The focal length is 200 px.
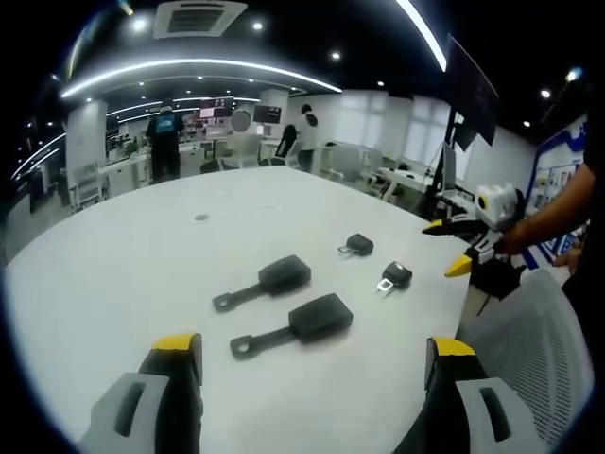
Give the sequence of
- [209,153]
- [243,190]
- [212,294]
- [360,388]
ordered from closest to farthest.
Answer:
[360,388], [212,294], [243,190], [209,153]

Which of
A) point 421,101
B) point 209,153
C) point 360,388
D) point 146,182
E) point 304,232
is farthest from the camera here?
point 421,101

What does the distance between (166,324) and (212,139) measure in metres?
3.674

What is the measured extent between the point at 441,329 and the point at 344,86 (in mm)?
6137

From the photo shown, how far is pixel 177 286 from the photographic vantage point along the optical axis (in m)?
0.264

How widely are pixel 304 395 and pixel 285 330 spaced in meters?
0.089

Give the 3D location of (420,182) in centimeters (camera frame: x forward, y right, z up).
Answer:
(187.5, 117.8, 67.3)

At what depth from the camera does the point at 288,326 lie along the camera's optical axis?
0.240 metres

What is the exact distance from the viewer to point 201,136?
9.743 feet

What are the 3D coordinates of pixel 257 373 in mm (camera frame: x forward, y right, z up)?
(180, -59, -141)

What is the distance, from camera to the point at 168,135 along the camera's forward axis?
1.696 m

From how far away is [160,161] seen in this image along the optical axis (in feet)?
5.813

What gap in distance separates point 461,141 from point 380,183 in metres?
1.489

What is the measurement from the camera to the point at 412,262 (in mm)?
422

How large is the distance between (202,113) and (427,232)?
4.612 m

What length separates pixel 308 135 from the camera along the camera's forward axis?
337.7 cm

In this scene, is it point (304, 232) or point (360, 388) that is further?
point (304, 232)

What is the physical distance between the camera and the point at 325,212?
61.1 cm

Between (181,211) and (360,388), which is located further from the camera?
(181,211)

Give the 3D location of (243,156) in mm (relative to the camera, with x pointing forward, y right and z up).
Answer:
(2505, -956, 1226)

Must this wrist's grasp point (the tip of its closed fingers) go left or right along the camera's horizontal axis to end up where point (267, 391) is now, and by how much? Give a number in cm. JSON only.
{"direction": "left", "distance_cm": 5.0}

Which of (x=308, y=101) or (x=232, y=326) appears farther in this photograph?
(x=308, y=101)

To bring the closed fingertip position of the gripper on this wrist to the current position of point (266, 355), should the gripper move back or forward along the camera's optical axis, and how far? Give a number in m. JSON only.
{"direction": "forward", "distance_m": 0.088}

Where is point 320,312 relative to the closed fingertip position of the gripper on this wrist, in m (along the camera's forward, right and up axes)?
(0.122, 0.008, -0.026)

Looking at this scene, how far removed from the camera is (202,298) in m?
0.256

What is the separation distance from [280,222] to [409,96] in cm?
503.8

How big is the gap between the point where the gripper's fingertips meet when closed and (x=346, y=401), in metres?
0.122
